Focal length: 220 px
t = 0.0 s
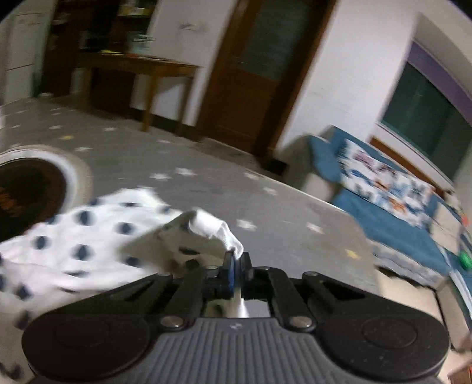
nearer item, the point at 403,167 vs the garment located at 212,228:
The garment located at 212,228.
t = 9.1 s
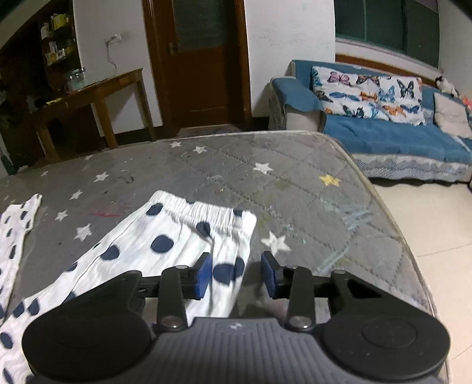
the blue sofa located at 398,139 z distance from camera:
1.05 meters.
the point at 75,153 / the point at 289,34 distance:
2.61 meters.
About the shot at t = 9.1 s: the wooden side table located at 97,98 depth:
1.04 meters.
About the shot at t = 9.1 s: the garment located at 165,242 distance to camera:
0.18 meters.
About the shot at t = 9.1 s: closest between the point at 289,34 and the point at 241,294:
The point at 241,294.
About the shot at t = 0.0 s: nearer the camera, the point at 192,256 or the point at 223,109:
The point at 192,256.
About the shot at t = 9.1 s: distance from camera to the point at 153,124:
1.89 meters.
